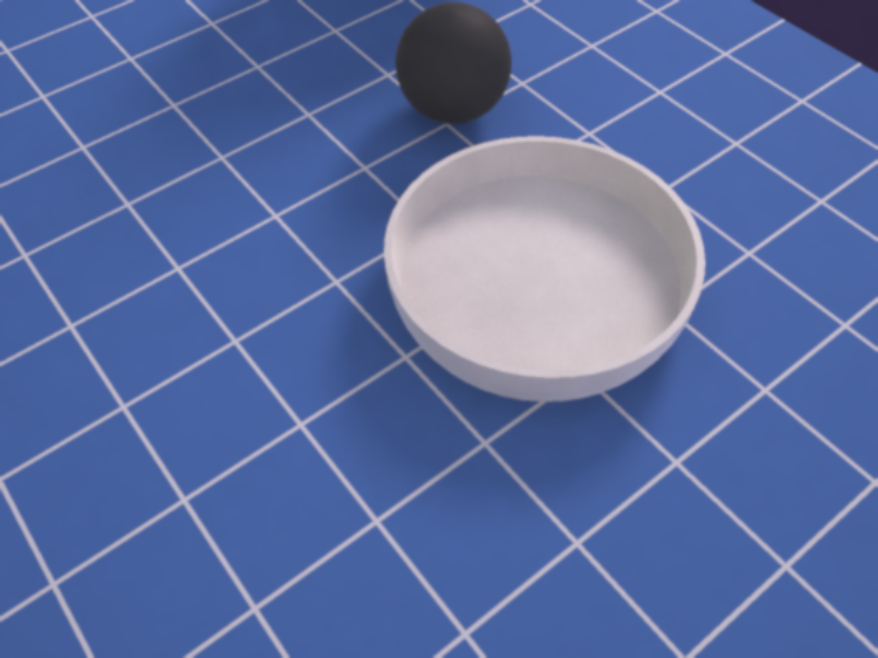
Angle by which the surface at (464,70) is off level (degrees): 60
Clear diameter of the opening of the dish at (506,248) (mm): 87
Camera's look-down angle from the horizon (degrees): 54
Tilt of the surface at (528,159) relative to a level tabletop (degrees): 82
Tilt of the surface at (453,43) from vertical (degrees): 55
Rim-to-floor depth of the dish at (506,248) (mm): 14
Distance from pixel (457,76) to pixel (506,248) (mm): 60
